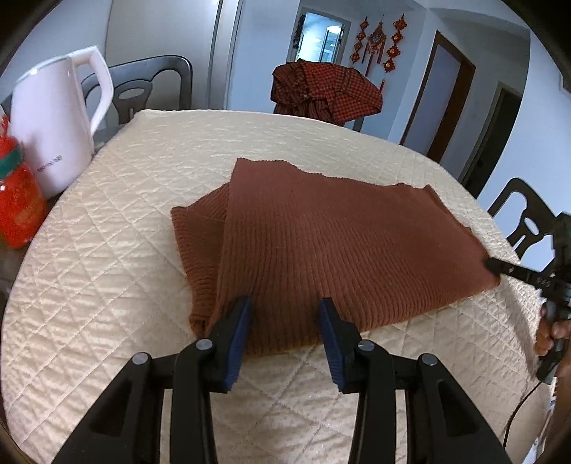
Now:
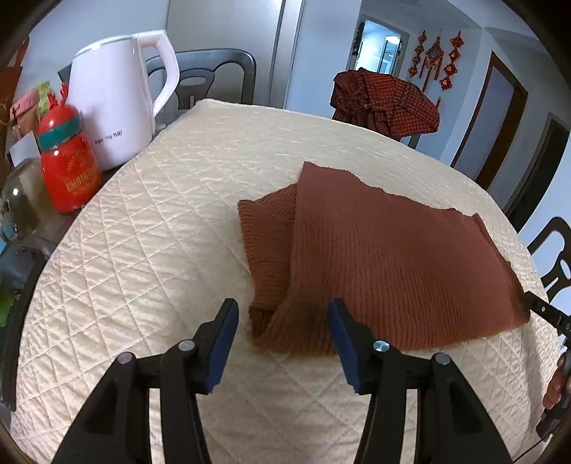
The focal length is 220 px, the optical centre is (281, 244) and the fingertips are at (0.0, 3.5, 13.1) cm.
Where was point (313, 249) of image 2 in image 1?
[245, 246]
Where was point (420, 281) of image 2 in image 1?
[371, 260]
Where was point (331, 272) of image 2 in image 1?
[266, 268]
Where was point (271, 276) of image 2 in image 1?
[204, 283]
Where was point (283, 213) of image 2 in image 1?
[217, 214]
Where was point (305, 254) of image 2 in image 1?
[235, 254]
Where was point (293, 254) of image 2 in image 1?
[222, 255]
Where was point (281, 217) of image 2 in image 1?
[215, 219]
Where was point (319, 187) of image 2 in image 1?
[252, 182]
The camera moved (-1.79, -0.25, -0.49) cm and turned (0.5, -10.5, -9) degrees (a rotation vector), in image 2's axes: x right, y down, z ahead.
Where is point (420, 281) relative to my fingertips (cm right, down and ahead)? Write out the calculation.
Same point in image 1: (371, 260)
Lens distortion: too large to triangulate
Depth ≈ 14.8 cm
Right of the camera ≈ 11.0 cm
Down from the camera ≈ 2.9 cm
From the fingertips = (right, down, depth) - fingertips = (11.0, 2.9, 14.8) - (0.0, 3.5, 13.1) = (11.0, -0.6, 1.7) cm
Is that point where the fingertips would close? no
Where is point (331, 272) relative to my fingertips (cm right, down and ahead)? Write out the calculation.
Same point in image 1: (266, 268)
Lens distortion: too large to triangulate
Depth ≈ 14.0 cm
Right of the camera = (x - centre x) · depth / focal length = (331 - 281) · 14.0 / 220 = 3.2 cm
Down from the camera = (y - centre y) · depth / focal length = (272 - 244) · 14.0 / 220 = 1.8 cm
From the fingertips = (right, down, depth) - fingertips = (3.2, 1.8, 14.0) - (0.0, 3.5, 13.1) = (3.2, -1.7, 0.9) cm
Is that point where the fingertips would close? maybe
